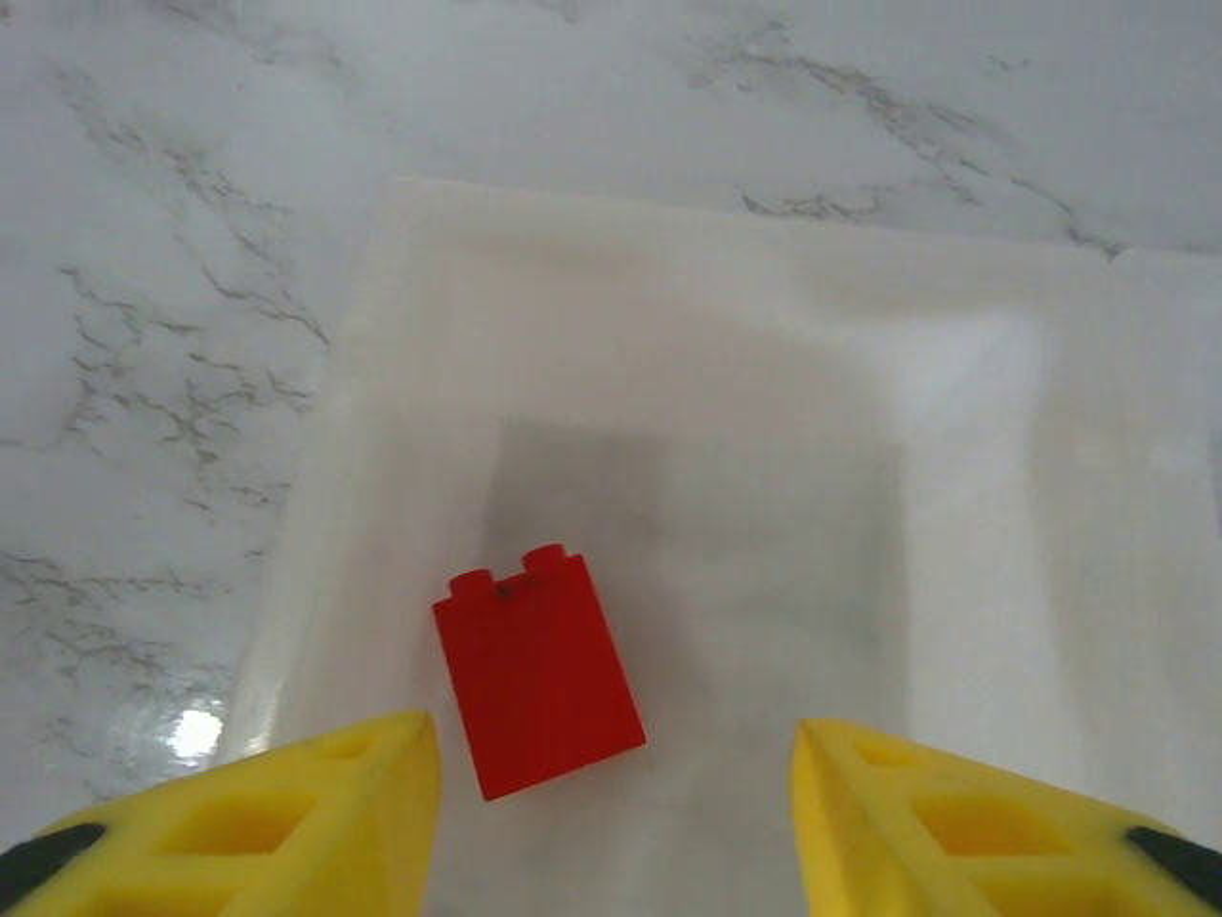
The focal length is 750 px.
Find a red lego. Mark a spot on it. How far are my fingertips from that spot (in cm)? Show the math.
Where the fingertips would meet: at (615, 754), depth ≈ 9.3 cm
Red lego: at (537, 673), depth ≈ 14.2 cm
Ahead = object depth − fingertip depth = 14.2 − 9.3 = 4.9 cm
Right of the fingertips ≈ -1.4 cm
Down from the fingertips ≈ 0.3 cm
Total distance = √(ahead² + right² + down²) = √(4.9² + (-1.4)² + 0.3²) = 5.1 cm
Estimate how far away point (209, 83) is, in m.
0.238
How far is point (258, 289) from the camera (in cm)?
21.2
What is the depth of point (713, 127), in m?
0.228
